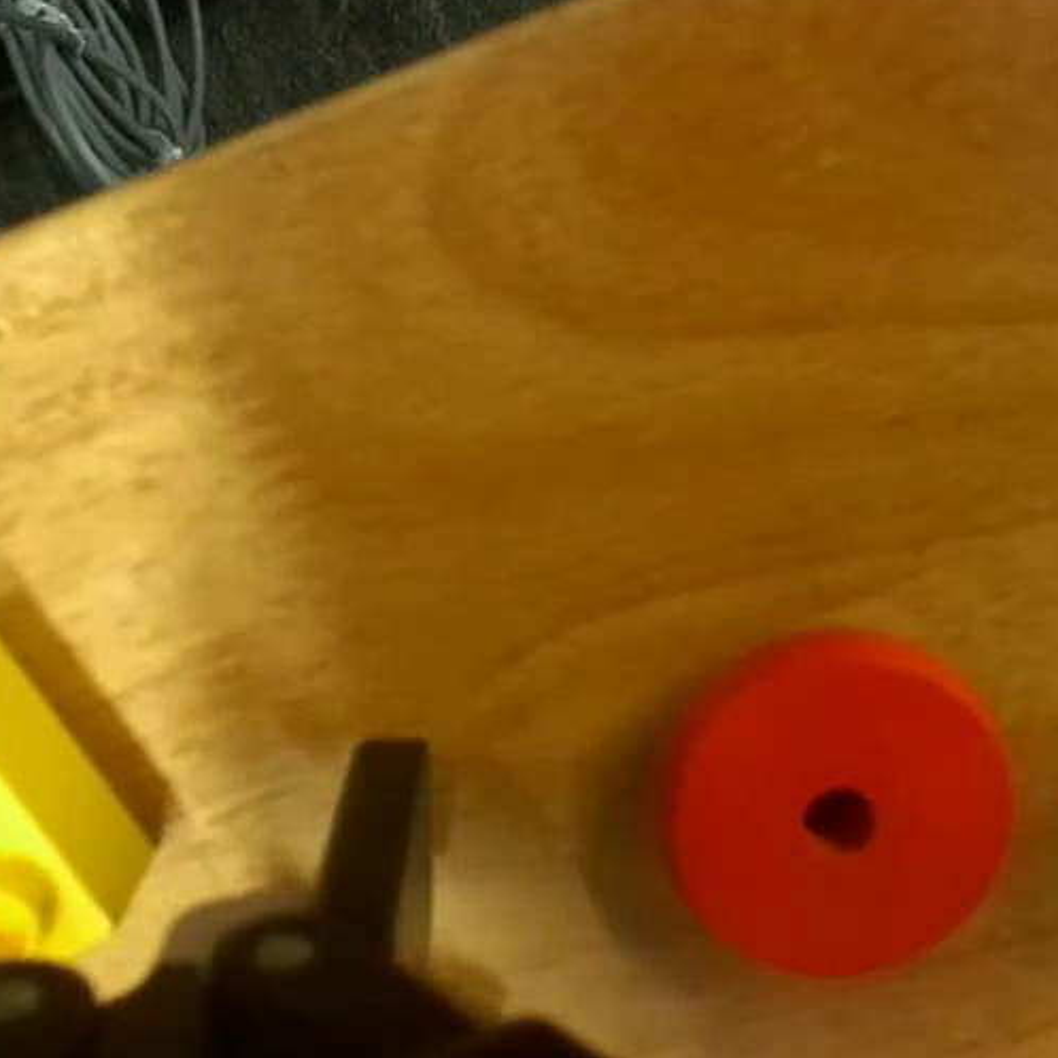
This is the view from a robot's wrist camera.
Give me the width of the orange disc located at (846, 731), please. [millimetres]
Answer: About 35mm.
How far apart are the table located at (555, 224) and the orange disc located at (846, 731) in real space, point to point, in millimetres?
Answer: About 58mm.
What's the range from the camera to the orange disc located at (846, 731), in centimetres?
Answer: About 15.5cm.
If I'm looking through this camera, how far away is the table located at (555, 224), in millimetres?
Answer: About 150mm.
